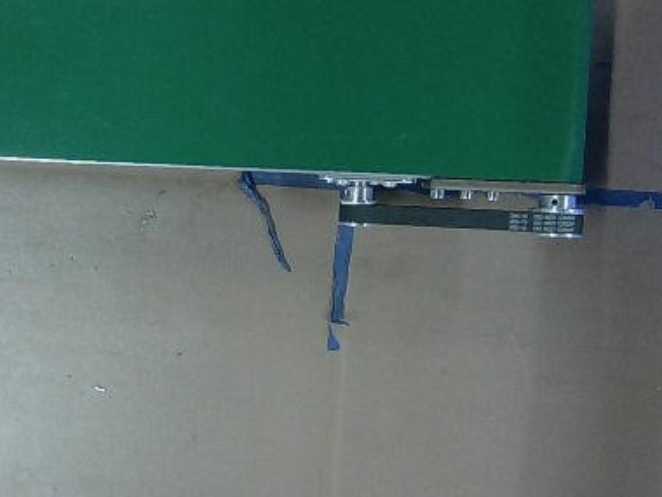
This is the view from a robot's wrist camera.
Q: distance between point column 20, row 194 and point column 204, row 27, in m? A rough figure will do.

My estimate is 0.16 m.

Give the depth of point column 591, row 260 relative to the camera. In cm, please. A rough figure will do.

50 cm.

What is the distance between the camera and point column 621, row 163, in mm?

Looks like 498 mm.

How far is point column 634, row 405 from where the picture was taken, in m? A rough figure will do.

Roughly 0.51 m from the viewpoint.

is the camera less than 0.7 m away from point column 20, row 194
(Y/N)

Y

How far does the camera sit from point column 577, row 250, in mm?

500 mm or so.

